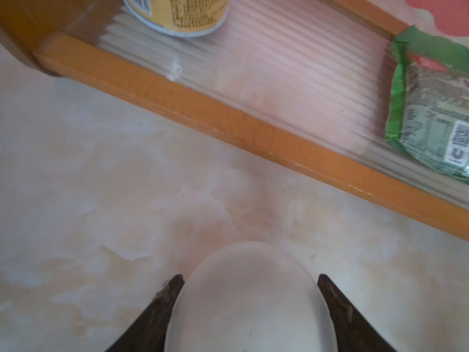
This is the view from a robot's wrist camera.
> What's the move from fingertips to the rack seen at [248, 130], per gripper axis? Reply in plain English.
In gripper coordinates, the offset from the fingertips to the rack seen at [248, 130] is 0.002 m left, 0.054 m up and 0.059 m forward.
